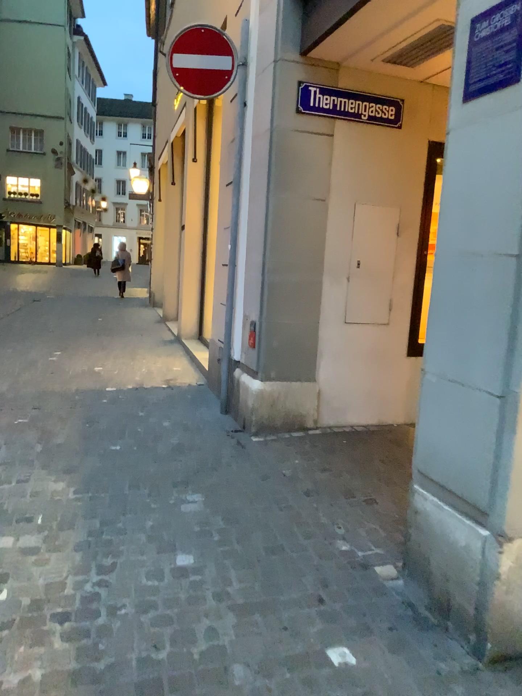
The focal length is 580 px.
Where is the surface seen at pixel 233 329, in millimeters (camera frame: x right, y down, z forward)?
(-216, -94, 4773)

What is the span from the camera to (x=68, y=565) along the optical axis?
2.38 metres

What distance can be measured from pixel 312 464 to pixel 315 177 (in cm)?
202

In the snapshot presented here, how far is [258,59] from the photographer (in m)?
4.02

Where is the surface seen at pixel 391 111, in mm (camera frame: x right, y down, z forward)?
(971, -1689, 4258)

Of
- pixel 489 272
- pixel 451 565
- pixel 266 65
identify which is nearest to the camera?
pixel 489 272

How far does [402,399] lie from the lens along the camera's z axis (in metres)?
4.64

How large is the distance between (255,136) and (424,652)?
3350mm

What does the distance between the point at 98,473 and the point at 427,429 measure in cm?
204

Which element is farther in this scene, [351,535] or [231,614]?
[351,535]

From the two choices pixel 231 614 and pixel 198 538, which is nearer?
pixel 231 614

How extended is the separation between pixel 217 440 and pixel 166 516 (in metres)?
1.24

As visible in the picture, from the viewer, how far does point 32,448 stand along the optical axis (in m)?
3.79

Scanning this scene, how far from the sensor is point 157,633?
77.9 inches

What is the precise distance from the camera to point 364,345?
4.47 meters

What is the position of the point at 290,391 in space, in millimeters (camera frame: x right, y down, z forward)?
(230, 379, 4281)

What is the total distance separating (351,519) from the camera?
2.90 metres

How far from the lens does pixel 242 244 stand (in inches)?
179

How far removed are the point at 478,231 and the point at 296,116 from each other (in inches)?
98.4

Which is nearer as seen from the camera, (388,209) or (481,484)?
(481,484)

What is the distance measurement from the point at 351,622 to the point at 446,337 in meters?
1.09

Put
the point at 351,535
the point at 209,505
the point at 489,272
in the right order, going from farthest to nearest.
the point at 209,505, the point at 351,535, the point at 489,272

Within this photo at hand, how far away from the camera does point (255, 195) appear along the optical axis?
418cm
